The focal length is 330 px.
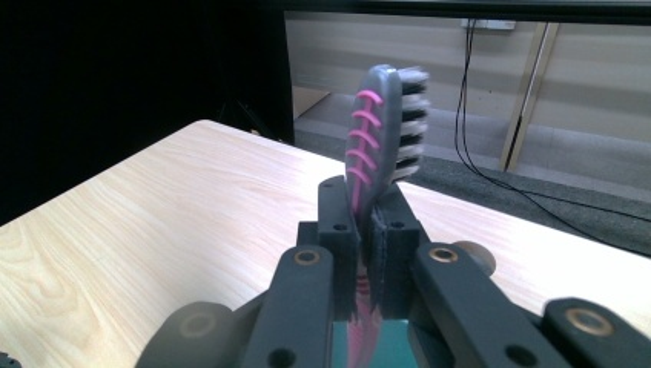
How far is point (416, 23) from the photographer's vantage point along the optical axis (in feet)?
4.161

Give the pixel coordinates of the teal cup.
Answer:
[384,345]

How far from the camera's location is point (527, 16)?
0.769 meters

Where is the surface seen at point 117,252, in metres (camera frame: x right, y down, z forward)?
(-0.250, 0.083, 0.400)

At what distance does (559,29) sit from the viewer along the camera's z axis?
3.480 feet

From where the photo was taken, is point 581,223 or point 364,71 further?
point 364,71

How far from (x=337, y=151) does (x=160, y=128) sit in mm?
908

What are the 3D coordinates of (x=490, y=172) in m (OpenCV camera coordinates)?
(0.744, -0.050, 1.495)

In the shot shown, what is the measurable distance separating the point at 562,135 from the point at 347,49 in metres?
1.047

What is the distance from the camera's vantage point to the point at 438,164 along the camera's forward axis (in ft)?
5.201

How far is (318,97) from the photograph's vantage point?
7.203 feet

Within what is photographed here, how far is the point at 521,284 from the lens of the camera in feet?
1.021

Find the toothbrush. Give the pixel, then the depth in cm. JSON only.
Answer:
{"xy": [381, 138], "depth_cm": 7.9}

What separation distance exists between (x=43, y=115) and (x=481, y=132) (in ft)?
5.016

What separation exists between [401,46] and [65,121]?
1.190 m

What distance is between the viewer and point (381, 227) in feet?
0.259

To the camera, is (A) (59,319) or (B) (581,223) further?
(B) (581,223)

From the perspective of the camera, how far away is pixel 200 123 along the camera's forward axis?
65.1 cm

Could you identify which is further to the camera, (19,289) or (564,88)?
(564,88)
